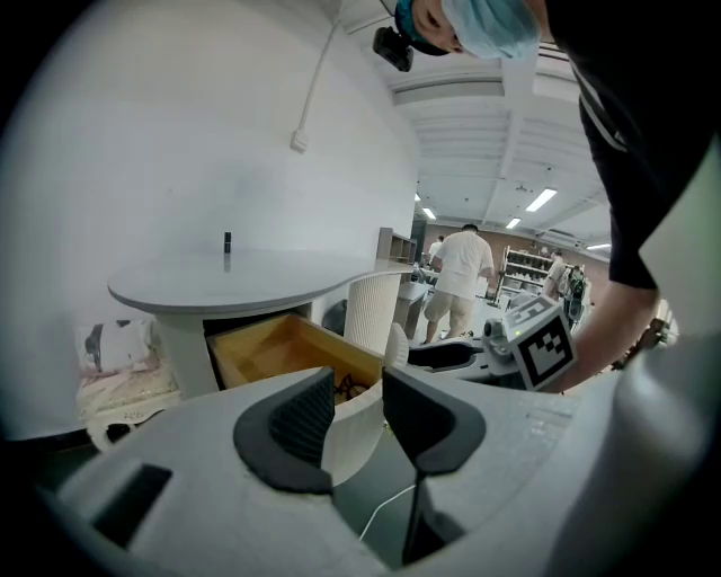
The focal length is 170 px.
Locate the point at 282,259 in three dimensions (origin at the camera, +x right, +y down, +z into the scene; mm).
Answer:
(-239, -81, 486)

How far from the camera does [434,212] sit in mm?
5040

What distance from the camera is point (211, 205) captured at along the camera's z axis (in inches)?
18.89

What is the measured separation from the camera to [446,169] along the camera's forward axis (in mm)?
2758

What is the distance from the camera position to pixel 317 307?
3.643 feet

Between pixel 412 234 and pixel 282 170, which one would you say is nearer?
pixel 282 170

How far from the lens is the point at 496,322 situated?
178 mm

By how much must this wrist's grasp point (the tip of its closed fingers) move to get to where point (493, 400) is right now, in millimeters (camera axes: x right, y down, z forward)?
(53, -1, -53)

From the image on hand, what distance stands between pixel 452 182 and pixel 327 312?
4.002 m

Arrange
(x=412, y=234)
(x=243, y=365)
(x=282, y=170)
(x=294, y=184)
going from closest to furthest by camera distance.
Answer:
(x=243, y=365), (x=282, y=170), (x=294, y=184), (x=412, y=234)

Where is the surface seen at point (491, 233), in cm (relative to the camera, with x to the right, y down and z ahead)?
(443.5, -178.5, 478.9)

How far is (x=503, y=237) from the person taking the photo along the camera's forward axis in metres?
4.605

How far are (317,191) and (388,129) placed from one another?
1196 mm

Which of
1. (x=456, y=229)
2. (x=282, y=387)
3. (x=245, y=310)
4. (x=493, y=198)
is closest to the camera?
(x=282, y=387)

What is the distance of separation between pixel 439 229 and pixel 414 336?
14.439 ft

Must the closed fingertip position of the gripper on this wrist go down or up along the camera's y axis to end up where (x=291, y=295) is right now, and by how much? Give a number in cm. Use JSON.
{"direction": "up", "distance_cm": 4.2}

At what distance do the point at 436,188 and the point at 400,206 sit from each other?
2870mm

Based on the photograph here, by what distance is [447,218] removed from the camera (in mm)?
4996

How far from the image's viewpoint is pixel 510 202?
3136mm

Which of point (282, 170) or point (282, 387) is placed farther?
point (282, 170)

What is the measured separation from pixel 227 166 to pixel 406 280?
221.6 centimetres

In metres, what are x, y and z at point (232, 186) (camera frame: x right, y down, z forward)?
(-0.510, -0.399, 0.523)

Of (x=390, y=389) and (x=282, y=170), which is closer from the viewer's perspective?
(x=390, y=389)

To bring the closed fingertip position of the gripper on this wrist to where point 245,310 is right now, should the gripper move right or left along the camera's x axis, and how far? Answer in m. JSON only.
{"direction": "left", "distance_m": 0.132}

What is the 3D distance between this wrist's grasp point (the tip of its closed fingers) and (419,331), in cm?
256.0

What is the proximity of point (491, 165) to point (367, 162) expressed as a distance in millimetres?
2614

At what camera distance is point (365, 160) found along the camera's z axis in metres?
1.160
